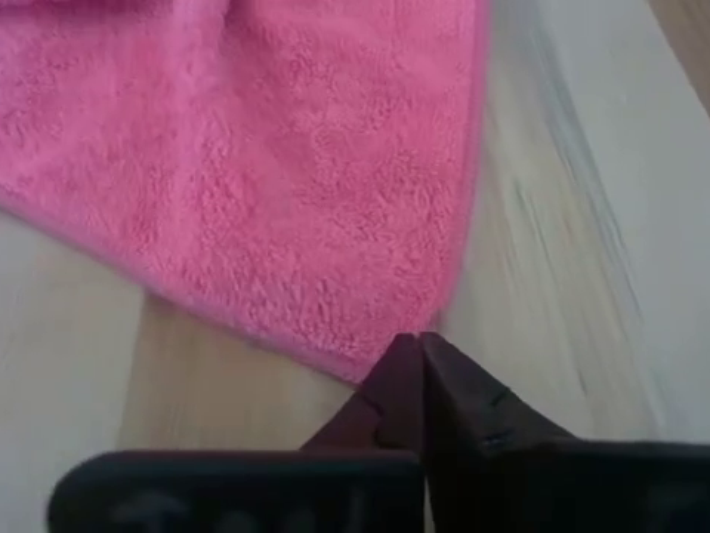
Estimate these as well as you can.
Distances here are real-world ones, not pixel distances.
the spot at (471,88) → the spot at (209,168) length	3.4 inches.
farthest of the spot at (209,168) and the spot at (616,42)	The spot at (616,42).
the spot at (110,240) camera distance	5.1 inches.
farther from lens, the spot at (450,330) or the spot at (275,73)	The spot at (275,73).
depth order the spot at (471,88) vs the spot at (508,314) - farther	The spot at (471,88).
